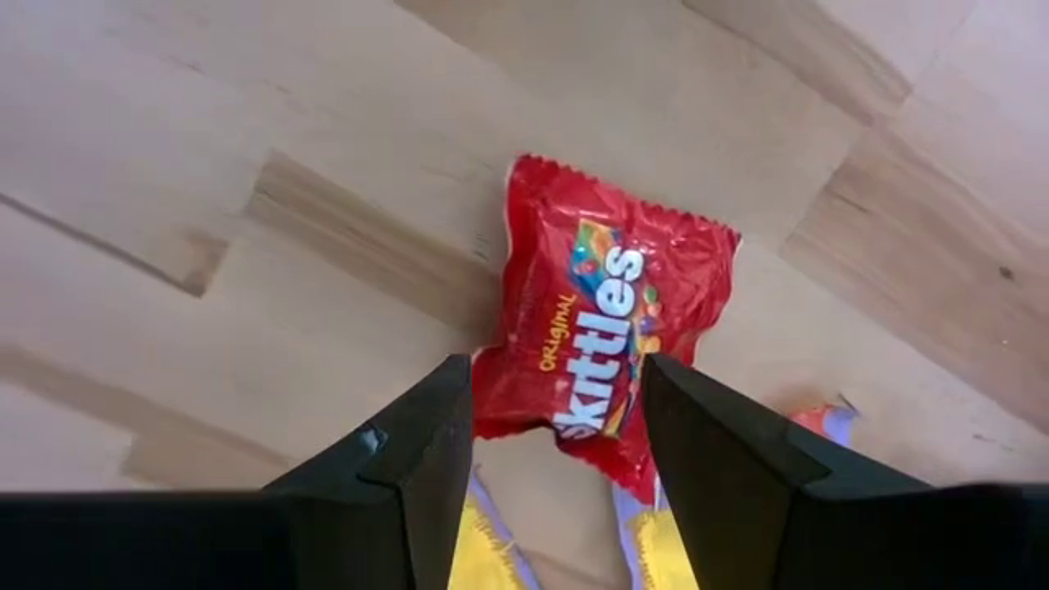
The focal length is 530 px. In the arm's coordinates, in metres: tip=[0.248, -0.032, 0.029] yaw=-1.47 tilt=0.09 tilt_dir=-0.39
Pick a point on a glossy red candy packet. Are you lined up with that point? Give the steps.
Glossy red candy packet: pixel (599, 335)
Going straight down, the gripper lands at: (563, 344)
Offset right in the picture ≈ 0.009 m
Offset up in the picture ≈ 0.002 m
Picture right, in the arm's axes = (cos(yaw), sin(yaw)) = (cos(-1.47), sin(-1.47)) = (0.101, -0.995)
Picture up, in the arm's axes = (-sin(yaw), cos(yaw)) = (0.995, 0.101)
Move = offset right * picture right + offset up * picture up = 0.009 * (0.101, -0.995) + 0.002 * (0.995, 0.101) = (0.003, -0.009) m
Goal = tip + move = (0.248, -0.032) + (0.003, -0.009) = (0.251, -0.041) m
Length of the move = sqrt(0.003^2 + (-0.009)^2) = 0.009 m
Lined up (within 0.02 m)? 0.009 < 0.02, so yes
